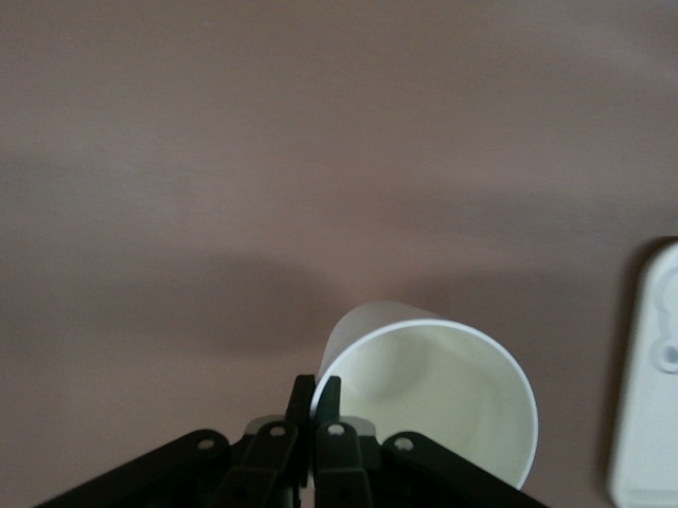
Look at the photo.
The distance between the lens and point (182, 170) is 0.28 meters.
The estimated distance from point (549, 91) to point (480, 308) is 0.16 meters.
The range from the camera to point (227, 360) is 0.30 meters.
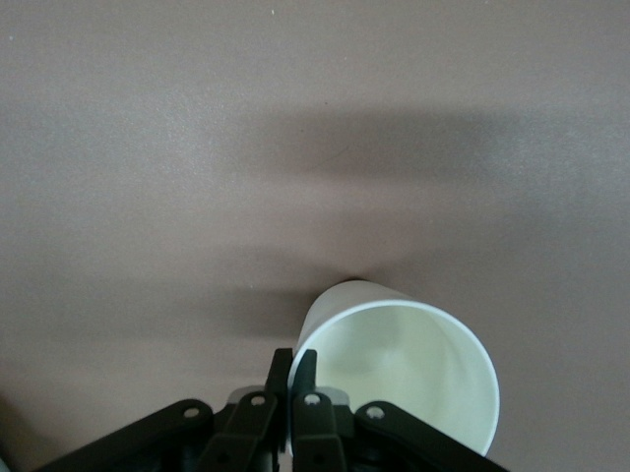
The distance between the lens and point (310, 265) is 0.21 meters.
The estimated distance from point (438, 214) to point (310, 265) is 0.07 meters.
The range from the camera to point (62, 50) is 0.18 meters.
